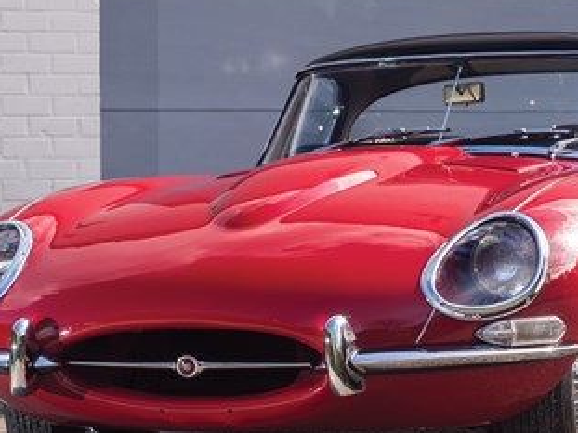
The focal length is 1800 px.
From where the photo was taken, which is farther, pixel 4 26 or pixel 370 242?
pixel 4 26

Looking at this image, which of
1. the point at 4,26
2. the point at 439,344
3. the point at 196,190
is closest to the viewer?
the point at 439,344

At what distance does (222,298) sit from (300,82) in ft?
6.47

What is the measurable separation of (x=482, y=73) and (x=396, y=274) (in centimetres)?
162

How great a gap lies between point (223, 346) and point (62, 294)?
450 mm

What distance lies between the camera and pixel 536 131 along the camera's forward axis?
18.3 ft

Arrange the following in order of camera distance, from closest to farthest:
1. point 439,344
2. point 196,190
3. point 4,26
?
1. point 439,344
2. point 196,190
3. point 4,26

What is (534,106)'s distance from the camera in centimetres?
574

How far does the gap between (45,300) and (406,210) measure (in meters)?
0.97

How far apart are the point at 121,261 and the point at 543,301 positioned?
3.61 feet

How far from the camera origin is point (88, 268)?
15.5 ft

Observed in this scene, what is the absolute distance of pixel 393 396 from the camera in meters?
4.48

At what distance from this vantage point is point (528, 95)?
5.77 metres

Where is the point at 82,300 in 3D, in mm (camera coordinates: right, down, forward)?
(-530, 215, 4640)

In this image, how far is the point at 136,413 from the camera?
4.58m

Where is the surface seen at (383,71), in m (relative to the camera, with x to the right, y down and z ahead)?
(0.32, -0.49, 6.09)

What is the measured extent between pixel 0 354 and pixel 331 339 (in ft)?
3.14

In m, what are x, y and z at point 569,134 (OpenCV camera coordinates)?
(0.88, -0.26, 5.59)

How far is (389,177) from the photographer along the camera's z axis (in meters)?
5.10

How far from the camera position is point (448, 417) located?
14.9 feet

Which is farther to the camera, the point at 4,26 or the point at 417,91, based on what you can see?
the point at 4,26

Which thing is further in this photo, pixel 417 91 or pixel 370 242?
pixel 417 91

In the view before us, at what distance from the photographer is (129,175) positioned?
8.65 m
